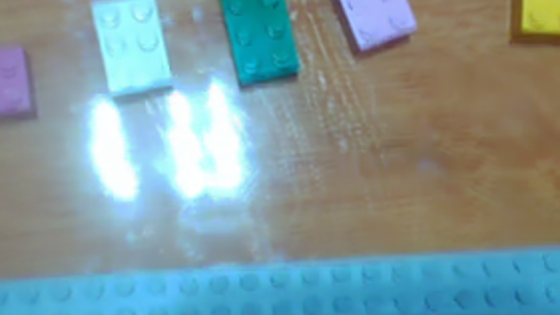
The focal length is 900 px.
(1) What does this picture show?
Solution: It shows some colourful studded toy bricks spread out on a shiny brown surface, with a long studded strip nearby.
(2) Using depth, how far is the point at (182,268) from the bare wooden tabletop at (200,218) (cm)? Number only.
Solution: 1.4
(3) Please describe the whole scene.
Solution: Several toy building bricks in different colours lie spaced apart along the upper part of a brown, wood-look surface, some of them cut off by the edge of the photo. A light blue studded piece runs across the bottom. The surface looks scuffed and reflects bright white patches of light, and the photo is a little blurry.
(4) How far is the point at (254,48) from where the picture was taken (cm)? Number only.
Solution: 23.1
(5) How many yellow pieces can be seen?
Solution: Just one
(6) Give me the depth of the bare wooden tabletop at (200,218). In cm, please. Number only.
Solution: 23.3
